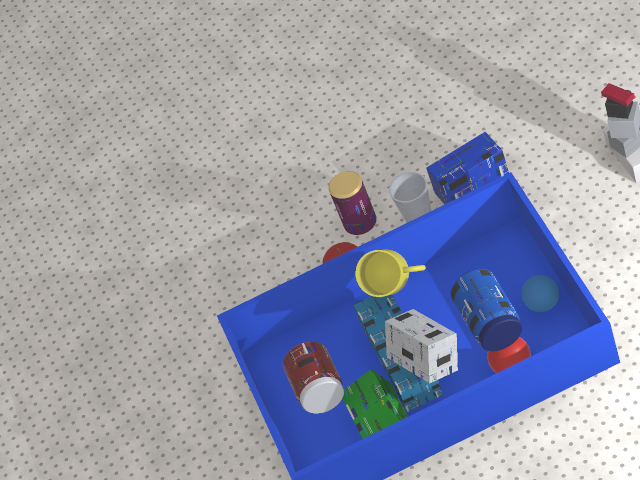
<question>Estimate how far from the lens the jar at (486, 310) is. Give it in metres.</question>
<answer>3.20 m</answer>
<question>From the camera's point of view, is the surface at (326, 8) or the surface at (448, 414) farther away?</question>
<answer>the surface at (326, 8)</answer>
<question>How far is the jar at (486, 310) away from the box at (421, 345) in metres?</question>
<answer>0.13 m</answer>
<question>If I drew a straight line from the cup at (410, 195) to the surface at (264, 77), how long would it be in metres?</question>
<answer>0.53 m</answer>
<question>Do you think the surface at (446, 70) or the box at (421, 345) is closer to the camera?</question>
<answer>the box at (421, 345)</answer>
<question>The surface at (474, 162) is how far from the mug at (383, 272) in metres?</question>
<answer>0.30 m</answer>
